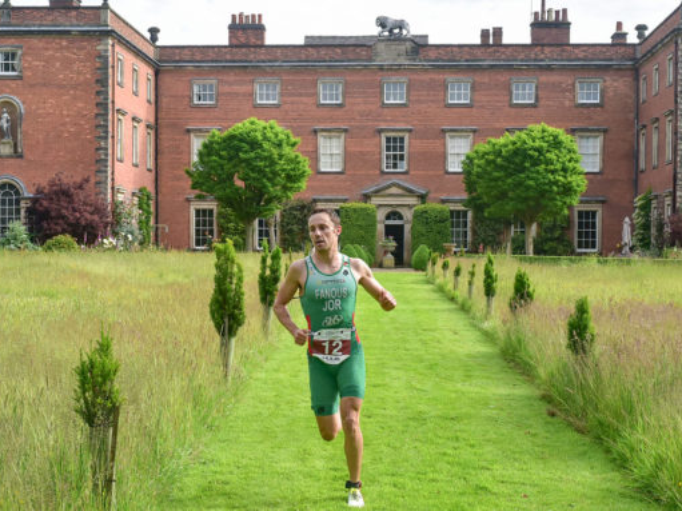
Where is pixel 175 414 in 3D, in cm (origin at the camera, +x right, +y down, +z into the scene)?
(-136, 131, 670)

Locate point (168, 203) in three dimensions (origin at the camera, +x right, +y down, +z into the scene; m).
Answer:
(-8.40, -2.54, 39.83)

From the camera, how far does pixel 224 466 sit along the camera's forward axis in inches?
241

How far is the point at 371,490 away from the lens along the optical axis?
5.55 m

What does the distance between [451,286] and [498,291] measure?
4888 mm

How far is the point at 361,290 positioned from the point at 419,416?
1590cm

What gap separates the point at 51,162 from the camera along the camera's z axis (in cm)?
3393

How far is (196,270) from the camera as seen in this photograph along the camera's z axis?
2085cm

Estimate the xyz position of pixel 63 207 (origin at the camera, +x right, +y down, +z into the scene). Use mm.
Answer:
(-10836, -1878, 32025)

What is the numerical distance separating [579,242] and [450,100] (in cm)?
928

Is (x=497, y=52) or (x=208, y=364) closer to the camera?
(x=208, y=364)

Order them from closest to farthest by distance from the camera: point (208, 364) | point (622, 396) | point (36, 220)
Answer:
point (622, 396), point (208, 364), point (36, 220)

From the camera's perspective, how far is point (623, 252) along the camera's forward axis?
36.4 m

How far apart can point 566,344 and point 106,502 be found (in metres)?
5.52

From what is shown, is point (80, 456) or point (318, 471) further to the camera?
point (318, 471)

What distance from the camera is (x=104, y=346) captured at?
448 centimetres

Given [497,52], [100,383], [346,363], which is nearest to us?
[100,383]

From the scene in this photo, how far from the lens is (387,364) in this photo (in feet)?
34.0

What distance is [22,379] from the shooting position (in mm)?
6518

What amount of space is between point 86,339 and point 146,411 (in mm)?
2795

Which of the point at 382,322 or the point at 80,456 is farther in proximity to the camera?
the point at 382,322

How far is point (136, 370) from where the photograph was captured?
290 inches

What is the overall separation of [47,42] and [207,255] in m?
13.0
